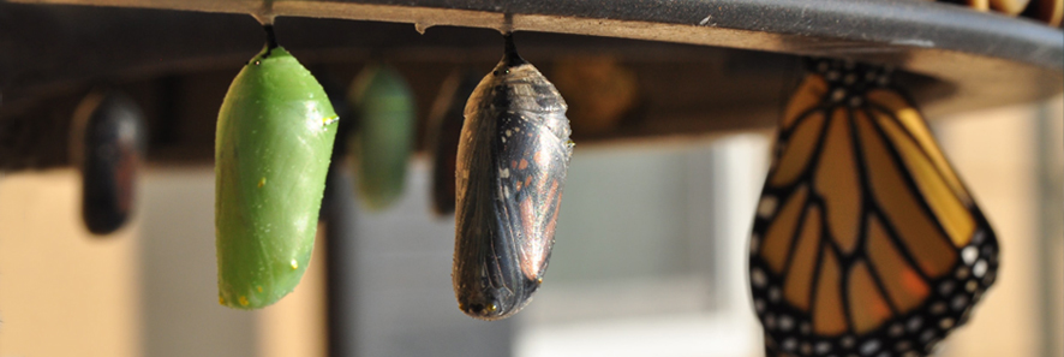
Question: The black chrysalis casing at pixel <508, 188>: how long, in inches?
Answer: Probably 1.1in.

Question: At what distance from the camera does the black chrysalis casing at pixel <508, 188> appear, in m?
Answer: Somewhere near 0.152m.

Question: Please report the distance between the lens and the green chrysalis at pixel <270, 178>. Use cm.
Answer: Depth: 15.3cm.

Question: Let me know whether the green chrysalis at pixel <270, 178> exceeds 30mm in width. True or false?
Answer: false

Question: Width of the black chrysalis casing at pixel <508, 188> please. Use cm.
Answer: Approximately 1.1cm.

